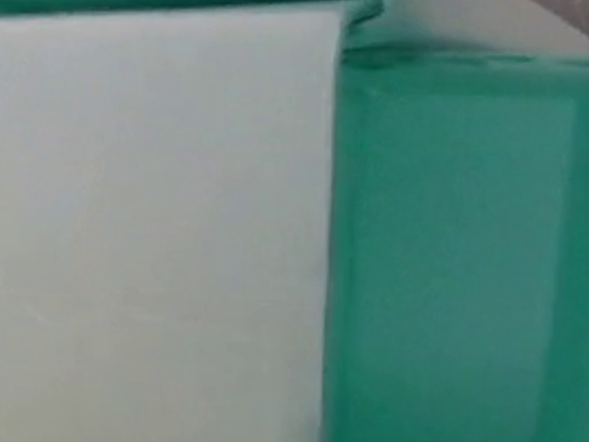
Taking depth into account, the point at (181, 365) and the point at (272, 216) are 0.015 m apart.
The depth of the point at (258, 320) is 0.069 m.
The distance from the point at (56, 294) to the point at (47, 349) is 0.005 m.
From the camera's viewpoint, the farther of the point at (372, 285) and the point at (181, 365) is the point at (372, 285).
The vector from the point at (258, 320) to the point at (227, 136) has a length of 0.015 m.
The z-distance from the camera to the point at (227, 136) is 0.069 m.
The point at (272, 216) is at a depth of 0.068 m.
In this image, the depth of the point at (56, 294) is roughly 0.075 m.
